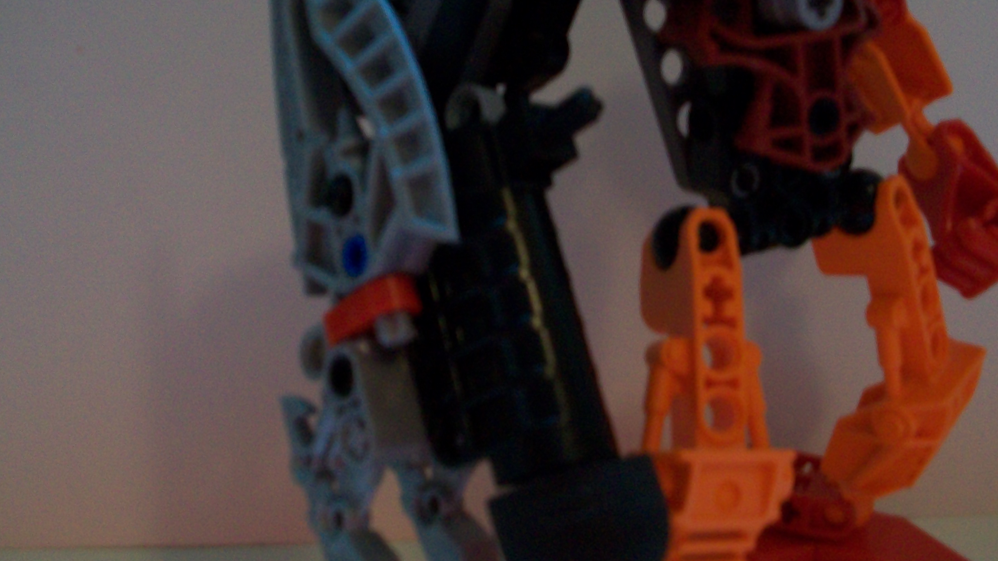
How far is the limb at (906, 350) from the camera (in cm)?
18.4
